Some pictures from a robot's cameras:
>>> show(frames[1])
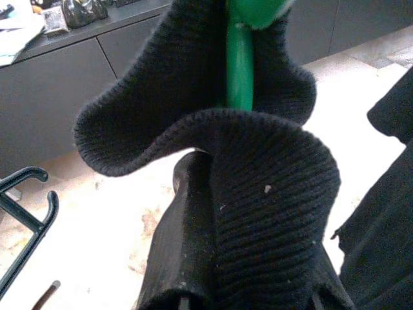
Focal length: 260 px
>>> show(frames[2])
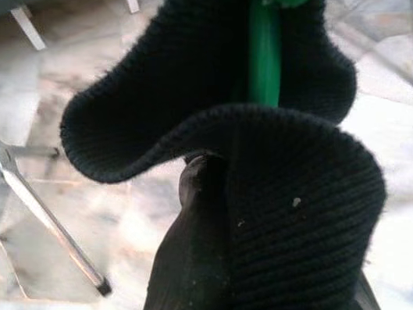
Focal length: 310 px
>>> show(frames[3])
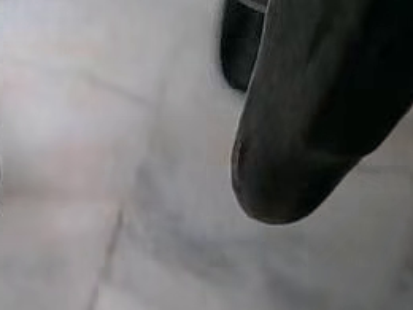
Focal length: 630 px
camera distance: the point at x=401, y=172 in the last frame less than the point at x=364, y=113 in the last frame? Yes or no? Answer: no
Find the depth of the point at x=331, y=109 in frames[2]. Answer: 72 millimeters
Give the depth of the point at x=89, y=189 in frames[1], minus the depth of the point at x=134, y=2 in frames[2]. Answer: -258 millimeters
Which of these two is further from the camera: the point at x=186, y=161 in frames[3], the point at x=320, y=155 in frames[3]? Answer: the point at x=186, y=161 in frames[3]
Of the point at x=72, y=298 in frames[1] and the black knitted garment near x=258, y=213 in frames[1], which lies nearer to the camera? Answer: the black knitted garment near x=258, y=213 in frames[1]
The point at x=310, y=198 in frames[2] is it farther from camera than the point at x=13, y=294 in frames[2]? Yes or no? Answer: no
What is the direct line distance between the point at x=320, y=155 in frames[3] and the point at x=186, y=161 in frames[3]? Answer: 565 millimeters
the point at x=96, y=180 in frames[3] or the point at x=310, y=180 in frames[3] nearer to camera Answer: the point at x=310, y=180 in frames[3]
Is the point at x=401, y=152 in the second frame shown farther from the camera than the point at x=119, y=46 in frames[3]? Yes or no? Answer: yes
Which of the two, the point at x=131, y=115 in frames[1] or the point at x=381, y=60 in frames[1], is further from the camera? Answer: the point at x=381, y=60 in frames[1]
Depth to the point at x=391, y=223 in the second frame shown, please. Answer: 740 millimeters
